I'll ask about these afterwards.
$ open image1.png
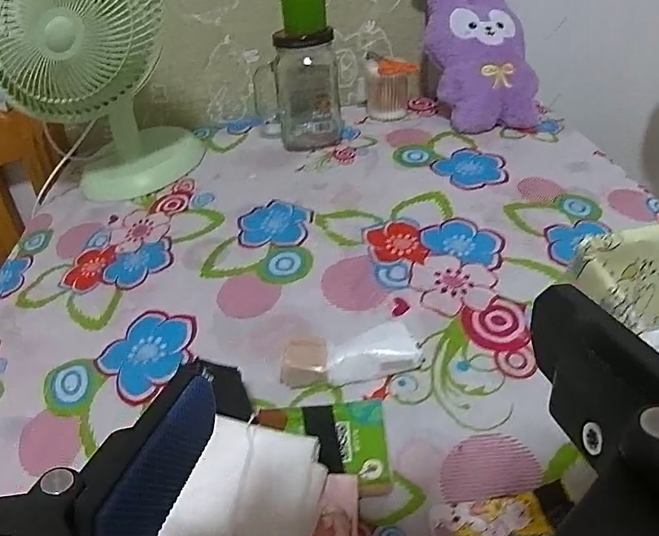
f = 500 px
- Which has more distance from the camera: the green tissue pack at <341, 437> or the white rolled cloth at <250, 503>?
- The green tissue pack.
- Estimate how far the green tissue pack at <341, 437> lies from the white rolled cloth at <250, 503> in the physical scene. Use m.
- Around 0.066 m.
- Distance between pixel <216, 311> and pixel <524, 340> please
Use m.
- Around 0.231 m.
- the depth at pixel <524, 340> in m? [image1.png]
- Around 0.326 m.
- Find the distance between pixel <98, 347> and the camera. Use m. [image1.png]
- Around 0.368 m.
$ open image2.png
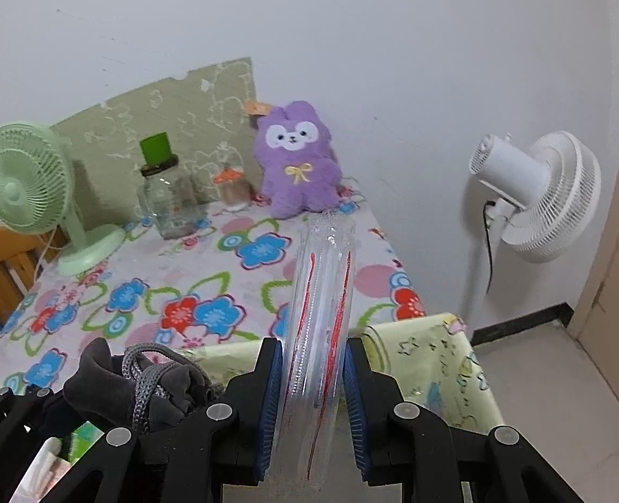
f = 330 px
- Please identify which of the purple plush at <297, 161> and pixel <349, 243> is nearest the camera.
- Pixel <349, 243>.
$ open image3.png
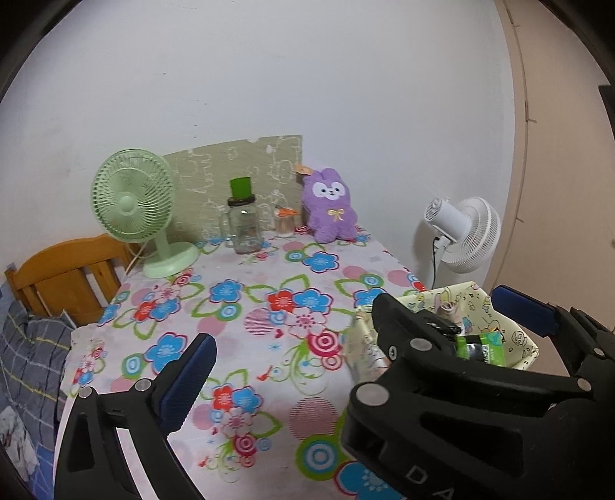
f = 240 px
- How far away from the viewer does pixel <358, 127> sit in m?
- Around 0.621 m.
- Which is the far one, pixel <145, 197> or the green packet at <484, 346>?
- Pixel <145, 197>.
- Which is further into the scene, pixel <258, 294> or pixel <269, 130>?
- Pixel <269, 130>.
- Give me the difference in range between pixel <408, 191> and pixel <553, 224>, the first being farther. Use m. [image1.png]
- Around 0.070 m.
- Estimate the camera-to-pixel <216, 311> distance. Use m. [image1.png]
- Around 0.388 m.
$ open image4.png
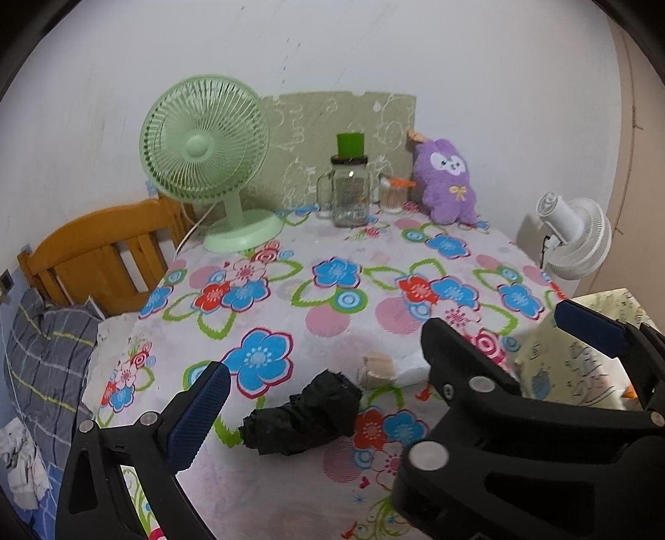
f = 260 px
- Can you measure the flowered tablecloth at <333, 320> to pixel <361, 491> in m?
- Around 0.196 m.
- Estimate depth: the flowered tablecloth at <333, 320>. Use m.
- Around 0.307 m.
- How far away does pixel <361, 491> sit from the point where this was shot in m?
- Around 0.145 m.
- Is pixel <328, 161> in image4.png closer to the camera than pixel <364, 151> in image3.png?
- Yep.
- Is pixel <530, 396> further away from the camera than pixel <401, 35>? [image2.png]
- Yep.
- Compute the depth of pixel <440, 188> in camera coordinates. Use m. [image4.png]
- Around 0.505 m.
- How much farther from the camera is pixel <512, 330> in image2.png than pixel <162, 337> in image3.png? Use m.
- 0.724 m.
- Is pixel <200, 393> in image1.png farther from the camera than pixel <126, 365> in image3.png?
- Nope.
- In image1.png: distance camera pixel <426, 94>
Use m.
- Around 0.708 m.
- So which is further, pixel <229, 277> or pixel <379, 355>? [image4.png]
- Pixel <229, 277>.
